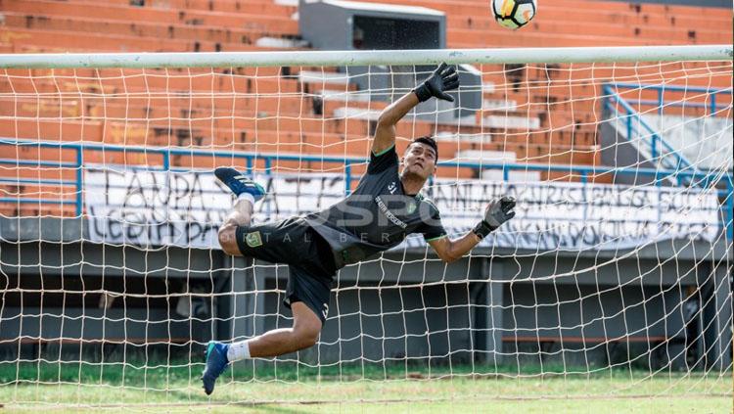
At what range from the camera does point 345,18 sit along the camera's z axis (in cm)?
3166

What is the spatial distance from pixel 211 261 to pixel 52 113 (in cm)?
557

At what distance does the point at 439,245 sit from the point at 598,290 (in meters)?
11.2

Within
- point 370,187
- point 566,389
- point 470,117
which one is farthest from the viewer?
point 470,117

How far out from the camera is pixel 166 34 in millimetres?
31750

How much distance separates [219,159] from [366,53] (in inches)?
471

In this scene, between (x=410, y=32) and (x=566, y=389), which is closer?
(x=566, y=389)

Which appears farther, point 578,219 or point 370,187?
point 578,219

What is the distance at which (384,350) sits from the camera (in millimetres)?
24328

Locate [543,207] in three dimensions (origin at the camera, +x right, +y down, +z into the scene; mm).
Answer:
(1950, 0, 24141)

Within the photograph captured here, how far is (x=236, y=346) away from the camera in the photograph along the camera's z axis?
13617mm

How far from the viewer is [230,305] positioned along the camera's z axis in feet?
77.2

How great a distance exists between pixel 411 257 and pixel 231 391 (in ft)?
20.2

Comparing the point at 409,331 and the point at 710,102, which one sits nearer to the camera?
the point at 409,331

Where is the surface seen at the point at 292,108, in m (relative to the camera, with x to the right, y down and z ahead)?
(-1.05, -1.38, 30.56)

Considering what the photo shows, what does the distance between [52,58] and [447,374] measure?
299 inches

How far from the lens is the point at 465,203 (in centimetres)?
2470

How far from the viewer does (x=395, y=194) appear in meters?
14.0

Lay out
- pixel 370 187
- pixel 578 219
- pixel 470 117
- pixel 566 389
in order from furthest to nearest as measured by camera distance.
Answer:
1. pixel 470 117
2. pixel 578 219
3. pixel 566 389
4. pixel 370 187

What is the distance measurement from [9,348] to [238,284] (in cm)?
294

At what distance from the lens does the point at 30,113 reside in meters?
28.1

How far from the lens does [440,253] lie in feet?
48.7

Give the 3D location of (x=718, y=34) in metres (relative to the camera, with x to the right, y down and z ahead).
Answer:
(6.24, -3.06, 38.81)
